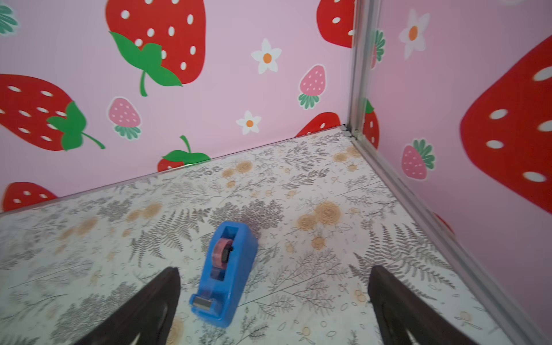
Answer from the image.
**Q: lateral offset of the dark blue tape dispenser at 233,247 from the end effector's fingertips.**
0.058 m to the left

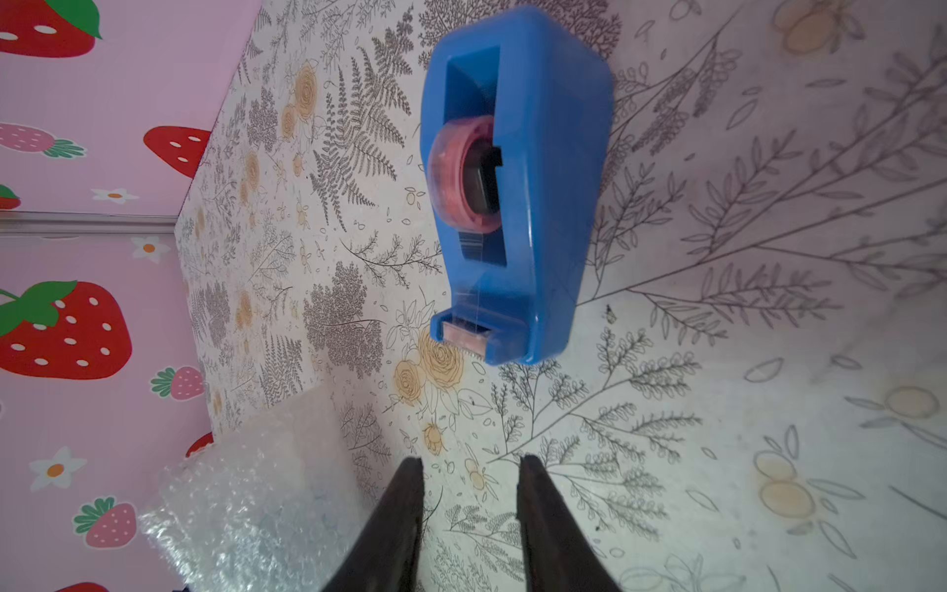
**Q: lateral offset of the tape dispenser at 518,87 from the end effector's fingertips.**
0.014 m to the right

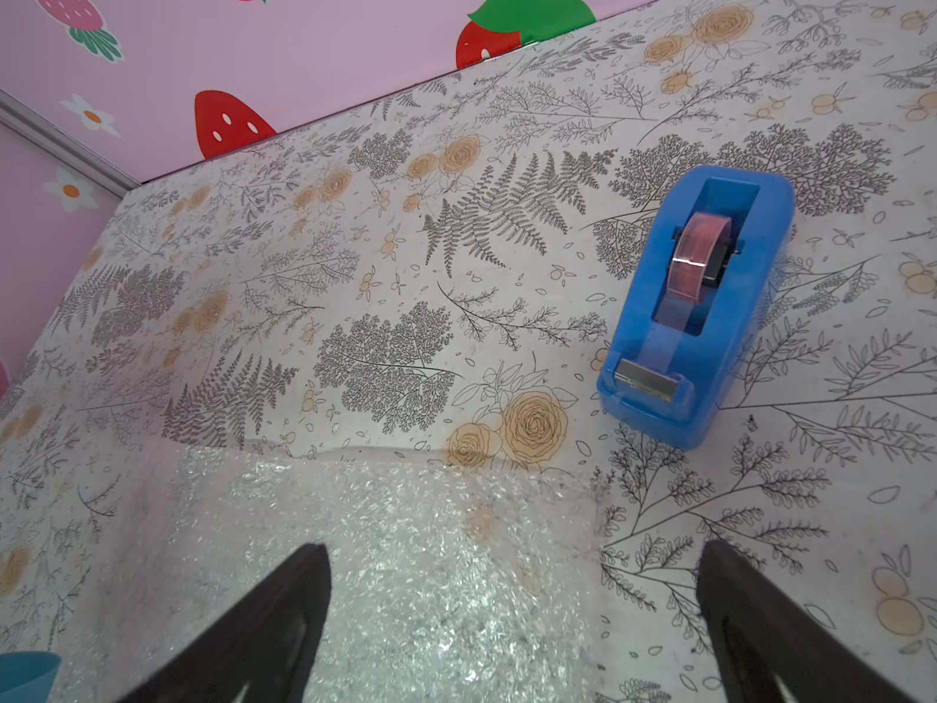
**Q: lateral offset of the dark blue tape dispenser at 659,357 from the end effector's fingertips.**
0.066 m to the right

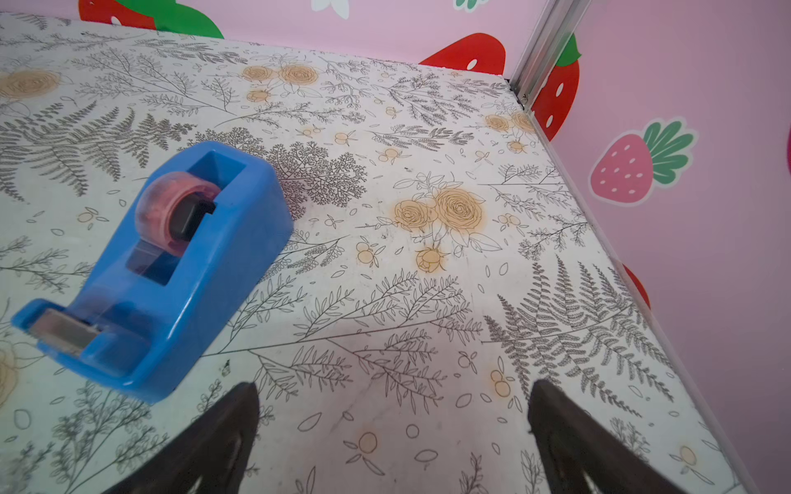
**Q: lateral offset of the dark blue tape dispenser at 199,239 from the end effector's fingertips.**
0.091 m to the left

